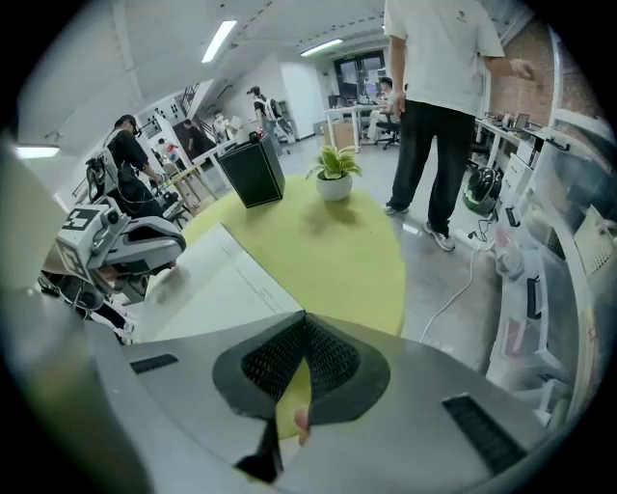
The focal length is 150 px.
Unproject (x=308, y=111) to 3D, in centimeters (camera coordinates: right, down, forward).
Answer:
(2.2, -385.1, 343.4)

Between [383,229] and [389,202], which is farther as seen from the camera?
[389,202]

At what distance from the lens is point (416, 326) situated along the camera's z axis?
566 mm

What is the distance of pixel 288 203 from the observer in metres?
0.28

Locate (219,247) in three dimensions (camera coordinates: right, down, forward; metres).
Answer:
(-0.152, 0.009, 0.230)

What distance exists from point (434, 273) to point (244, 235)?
101.8 cm

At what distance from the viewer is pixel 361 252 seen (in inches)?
6.72

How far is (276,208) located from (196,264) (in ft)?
0.59

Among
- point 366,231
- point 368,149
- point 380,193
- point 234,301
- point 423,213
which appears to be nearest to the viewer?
point 234,301

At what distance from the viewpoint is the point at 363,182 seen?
1541 millimetres

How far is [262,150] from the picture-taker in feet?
0.72

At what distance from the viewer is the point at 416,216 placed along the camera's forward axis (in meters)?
1.03

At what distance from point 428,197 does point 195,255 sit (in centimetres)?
172.5

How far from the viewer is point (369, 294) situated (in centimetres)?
13.6

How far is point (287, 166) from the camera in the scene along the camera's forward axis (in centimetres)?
243.5

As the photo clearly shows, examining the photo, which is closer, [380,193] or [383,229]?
[383,229]

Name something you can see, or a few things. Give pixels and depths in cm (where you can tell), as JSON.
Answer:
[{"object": "notebook", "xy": [223, 281], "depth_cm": 17.8}, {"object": "person", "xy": [439, 97]}]

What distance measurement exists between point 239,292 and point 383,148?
3.01 m
